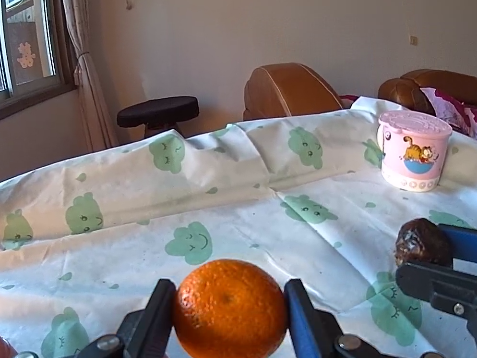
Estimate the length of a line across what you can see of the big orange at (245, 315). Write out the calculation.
Real size ≈ 4.2 cm
Opposite edges: (172, 315), (287, 315)
Size in pixels = 287 - 172 = 115 px
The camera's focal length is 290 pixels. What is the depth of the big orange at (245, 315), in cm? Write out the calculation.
Depth = focal length * real size / size in pixels = 290 * 4.2 / 115 = 10.6 cm
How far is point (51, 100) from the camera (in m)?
1.603
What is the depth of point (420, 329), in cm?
15.8
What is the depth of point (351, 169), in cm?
37.6
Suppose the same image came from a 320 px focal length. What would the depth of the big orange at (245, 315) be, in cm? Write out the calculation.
Depth = focal length * real size / size in pixels = 320 * 4.2 / 115 = 11.7 cm
